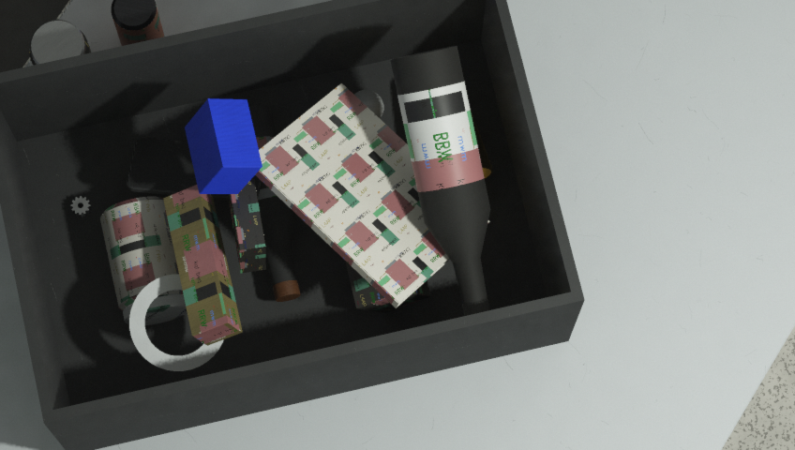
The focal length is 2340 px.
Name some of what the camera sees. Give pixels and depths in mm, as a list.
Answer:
- jar (142, 256): 2700 mm

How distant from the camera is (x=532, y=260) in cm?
279.1

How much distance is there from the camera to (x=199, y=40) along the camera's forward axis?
2.631 meters

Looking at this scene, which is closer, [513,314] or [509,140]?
[513,314]

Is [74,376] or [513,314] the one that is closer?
[513,314]

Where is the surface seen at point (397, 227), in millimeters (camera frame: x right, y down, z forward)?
(-1, 3, 2633)

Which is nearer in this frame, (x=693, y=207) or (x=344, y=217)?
(x=344, y=217)

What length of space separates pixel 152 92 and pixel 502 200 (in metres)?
0.437

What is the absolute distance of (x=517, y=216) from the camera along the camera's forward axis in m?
2.804

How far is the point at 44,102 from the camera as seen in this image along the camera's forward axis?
2.710 meters

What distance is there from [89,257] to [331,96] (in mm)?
357

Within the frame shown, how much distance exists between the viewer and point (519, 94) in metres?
2.616

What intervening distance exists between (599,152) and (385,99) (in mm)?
266

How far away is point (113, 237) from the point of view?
8.916 ft

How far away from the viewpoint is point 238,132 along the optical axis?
2597 millimetres

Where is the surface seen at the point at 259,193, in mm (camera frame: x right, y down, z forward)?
(-162, -37, 2747)

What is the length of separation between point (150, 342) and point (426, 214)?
35.0 cm

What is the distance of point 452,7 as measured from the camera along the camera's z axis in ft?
8.926
